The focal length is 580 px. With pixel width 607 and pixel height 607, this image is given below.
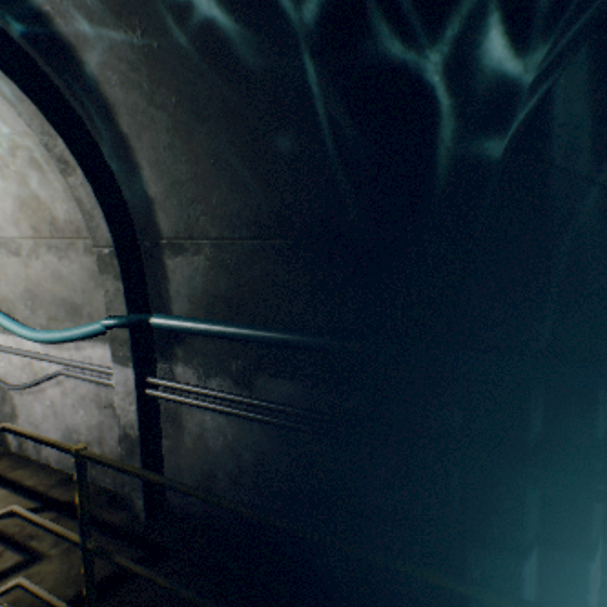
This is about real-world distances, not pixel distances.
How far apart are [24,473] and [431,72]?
5.16m

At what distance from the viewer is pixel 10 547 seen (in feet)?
14.1

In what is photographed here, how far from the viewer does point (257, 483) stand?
4.19m

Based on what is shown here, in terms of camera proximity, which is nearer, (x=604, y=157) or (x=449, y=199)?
(x=604, y=157)

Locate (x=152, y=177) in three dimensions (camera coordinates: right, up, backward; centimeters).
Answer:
(-104, 86, -398)

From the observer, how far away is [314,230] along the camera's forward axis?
3474 mm

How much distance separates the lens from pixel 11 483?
536 centimetres

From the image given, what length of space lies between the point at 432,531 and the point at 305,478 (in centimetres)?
91

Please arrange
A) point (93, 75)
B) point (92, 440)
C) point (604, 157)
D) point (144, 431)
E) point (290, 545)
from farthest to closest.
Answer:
point (92, 440) > point (144, 431) > point (290, 545) > point (93, 75) > point (604, 157)

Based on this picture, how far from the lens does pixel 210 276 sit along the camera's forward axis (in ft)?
13.4

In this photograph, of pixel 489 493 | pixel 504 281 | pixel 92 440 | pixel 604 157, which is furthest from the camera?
pixel 92 440

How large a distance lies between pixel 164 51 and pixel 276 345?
71.8 inches

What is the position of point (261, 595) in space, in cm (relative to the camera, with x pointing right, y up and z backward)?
(-27, -186, -372)

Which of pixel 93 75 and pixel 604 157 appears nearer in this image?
pixel 604 157

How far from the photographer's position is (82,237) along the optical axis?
4.76 m

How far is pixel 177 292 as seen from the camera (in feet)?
14.2

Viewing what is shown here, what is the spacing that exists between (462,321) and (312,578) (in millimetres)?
2043

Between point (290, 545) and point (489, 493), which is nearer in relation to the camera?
point (489, 493)

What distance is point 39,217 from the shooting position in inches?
196

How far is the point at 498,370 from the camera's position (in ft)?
9.53

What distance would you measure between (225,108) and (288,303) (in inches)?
49.1

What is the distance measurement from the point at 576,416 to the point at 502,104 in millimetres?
1591

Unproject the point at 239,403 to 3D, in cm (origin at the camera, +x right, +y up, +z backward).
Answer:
(-44, -69, -402)
